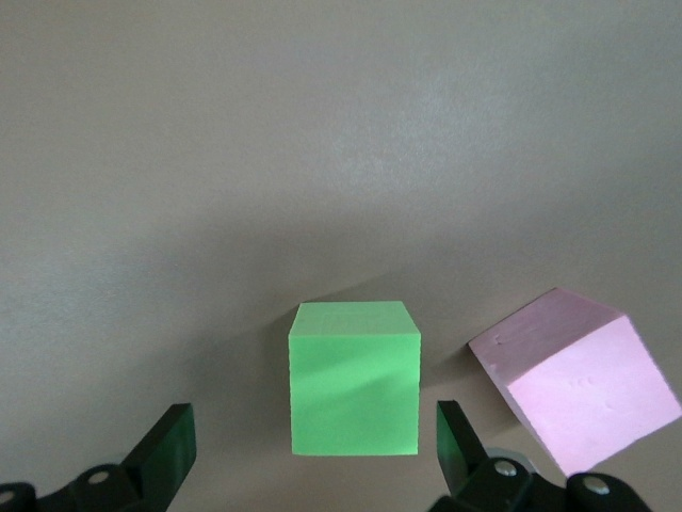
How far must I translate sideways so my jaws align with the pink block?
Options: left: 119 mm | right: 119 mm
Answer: right: 119 mm
